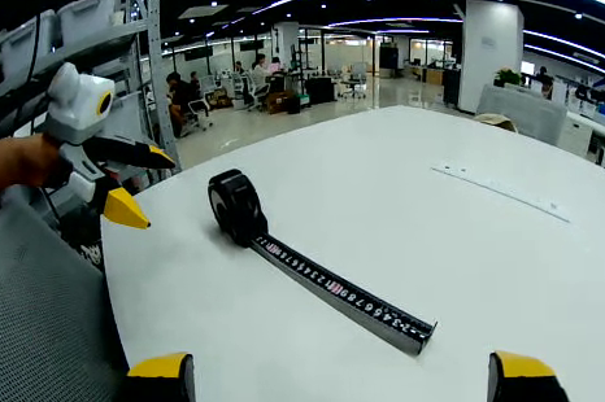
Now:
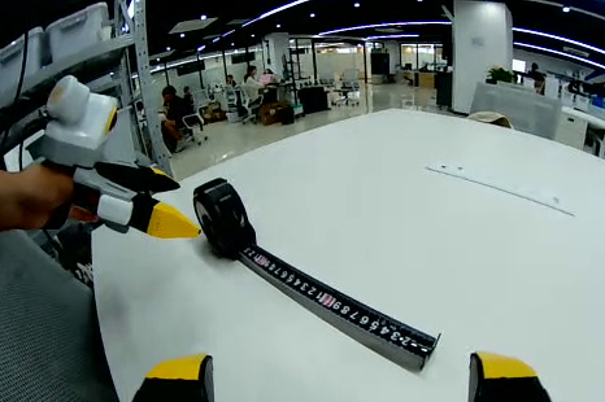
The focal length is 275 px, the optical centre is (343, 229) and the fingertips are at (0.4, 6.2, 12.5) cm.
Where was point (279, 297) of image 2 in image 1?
[290, 284]
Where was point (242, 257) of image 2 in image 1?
[254, 245]
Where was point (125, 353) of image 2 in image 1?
[139, 334]
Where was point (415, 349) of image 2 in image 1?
[414, 335]
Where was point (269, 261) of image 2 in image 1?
[280, 249]
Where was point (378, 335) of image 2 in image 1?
[381, 321]
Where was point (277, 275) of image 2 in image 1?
[288, 263]
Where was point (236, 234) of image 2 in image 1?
[249, 222]
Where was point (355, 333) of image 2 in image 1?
[360, 319]
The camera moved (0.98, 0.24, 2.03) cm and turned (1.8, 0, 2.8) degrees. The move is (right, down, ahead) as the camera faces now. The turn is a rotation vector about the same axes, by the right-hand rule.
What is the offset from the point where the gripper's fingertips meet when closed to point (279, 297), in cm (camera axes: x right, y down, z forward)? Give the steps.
Same point in image 1: (290, 284)
Lens distortion: small
Corrected for the turn = (290, 284) rotated by (-1.8, 0, -2.8) degrees = (293, 296)
Disparity in x = 293 - 279 = 14 px
Pixels from centre = 293 - 343 = -50 px
Depth = (focal length * move right - pixels from centre * move ahead) / disparity = (275 * 0.98 - (-50) * 2.03) / 14 = (269.5 - (-101.5)) / 14 = 371 / 14 = 26.5 cm
Right of the camera: about -6.4 cm
Down from the camera: about 6.8 cm
From the fingertips = (right, down, depth) - fingertips = (-6.4, 6.8, 26.5) - (0.4, 6.2, 12.5) = (-6.8, 0.6, 14.0) cm
Between the fingers? no
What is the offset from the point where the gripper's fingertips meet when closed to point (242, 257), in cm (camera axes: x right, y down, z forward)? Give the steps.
Same point in image 1: (254, 245)
Lens distortion: too large to triangulate
Depth: about 30.6 cm
Right of the camera: about -11.9 cm
Down from the camera: about 3.2 cm
From the fingertips = (right, down, depth) - fingertips = (-11.9, 3.2, 30.6) - (0.4, 6.2, 12.5) = (-12.3, -3.0, 18.1) cm
Between the fingers? no
